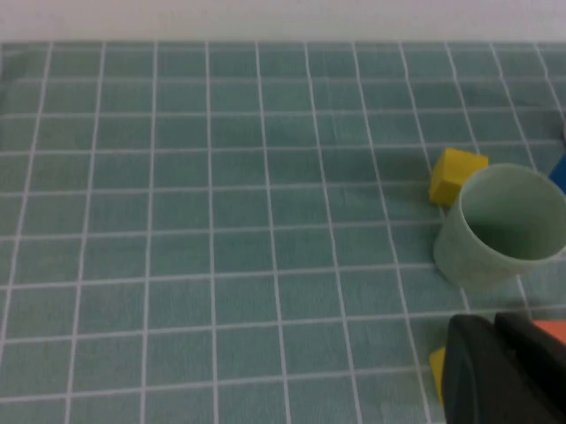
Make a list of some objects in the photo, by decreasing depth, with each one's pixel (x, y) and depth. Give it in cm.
- yellow cube: [454, 167]; 44.3 cm
- light green cup: [506, 221]; 42.5 cm

